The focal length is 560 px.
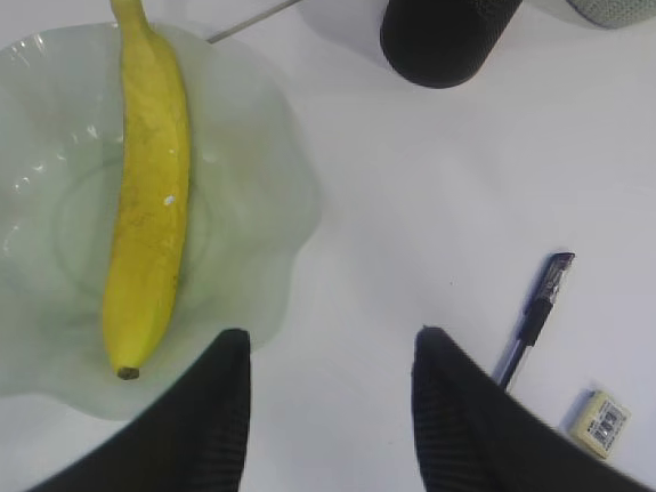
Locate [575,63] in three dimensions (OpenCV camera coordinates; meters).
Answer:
(0.183, -0.135, 0.415)

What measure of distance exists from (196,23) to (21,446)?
284mm

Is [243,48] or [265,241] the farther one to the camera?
[243,48]

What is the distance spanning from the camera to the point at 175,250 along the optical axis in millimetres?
306

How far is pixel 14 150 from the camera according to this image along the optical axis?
1.063ft

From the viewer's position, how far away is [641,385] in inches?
13.87

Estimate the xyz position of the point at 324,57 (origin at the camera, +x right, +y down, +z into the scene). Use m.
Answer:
(-0.002, -0.133, 0.392)

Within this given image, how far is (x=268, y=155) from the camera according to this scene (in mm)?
342

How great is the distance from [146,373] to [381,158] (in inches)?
7.77

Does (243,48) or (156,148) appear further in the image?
(243,48)

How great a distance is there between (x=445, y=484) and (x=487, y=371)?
260 millimetres

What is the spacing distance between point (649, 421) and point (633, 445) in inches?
0.72

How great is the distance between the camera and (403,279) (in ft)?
1.160

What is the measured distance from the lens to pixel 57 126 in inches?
13.07

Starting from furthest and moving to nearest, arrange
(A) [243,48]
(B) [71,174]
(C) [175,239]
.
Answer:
(A) [243,48] > (B) [71,174] > (C) [175,239]

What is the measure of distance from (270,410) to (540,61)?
309mm

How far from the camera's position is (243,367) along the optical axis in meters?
0.108

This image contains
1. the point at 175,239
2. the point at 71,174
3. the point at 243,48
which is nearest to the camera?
the point at 175,239

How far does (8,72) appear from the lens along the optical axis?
1.003 feet

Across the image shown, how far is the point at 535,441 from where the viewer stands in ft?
0.257

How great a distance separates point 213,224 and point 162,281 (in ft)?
0.204

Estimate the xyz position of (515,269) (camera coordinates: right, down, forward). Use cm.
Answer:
(12.0, 1.5, 36.4)
